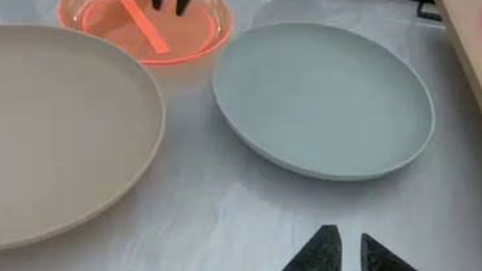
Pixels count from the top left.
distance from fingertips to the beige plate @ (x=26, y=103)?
29.2 cm
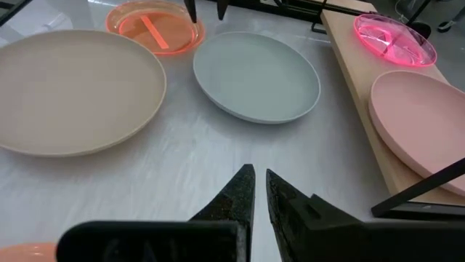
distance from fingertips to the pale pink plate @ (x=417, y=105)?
34.2 cm
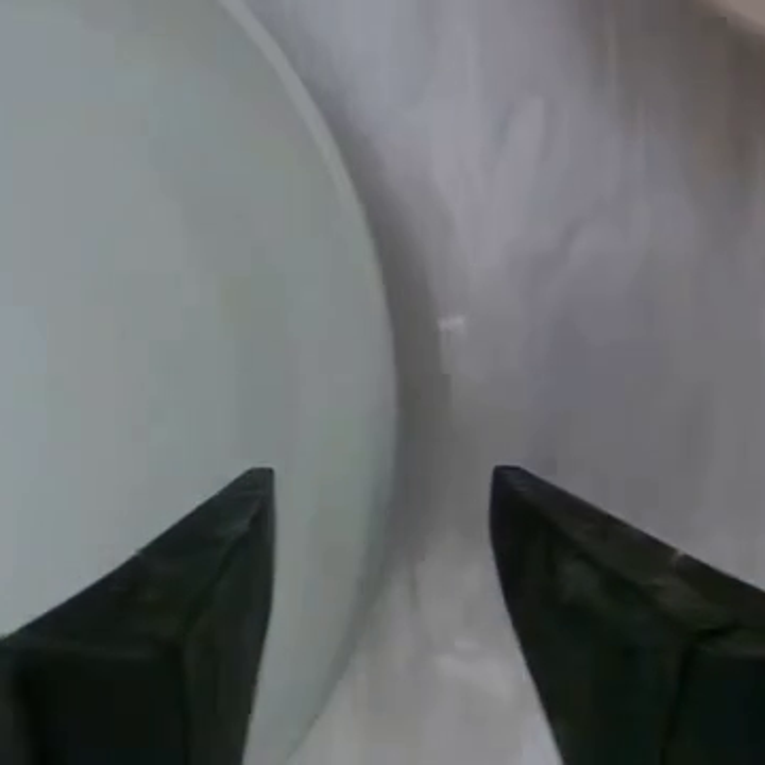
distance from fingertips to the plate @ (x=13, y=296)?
9.8 cm
